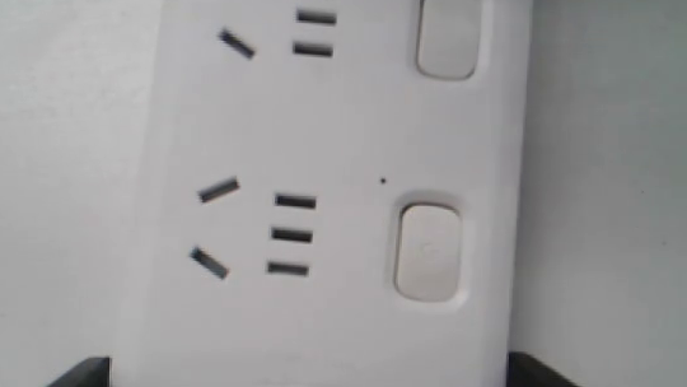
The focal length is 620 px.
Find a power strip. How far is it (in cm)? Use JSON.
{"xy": [309, 364], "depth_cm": 10.7}
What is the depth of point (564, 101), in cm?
14.8
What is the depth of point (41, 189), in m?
0.145
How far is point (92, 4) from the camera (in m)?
0.150
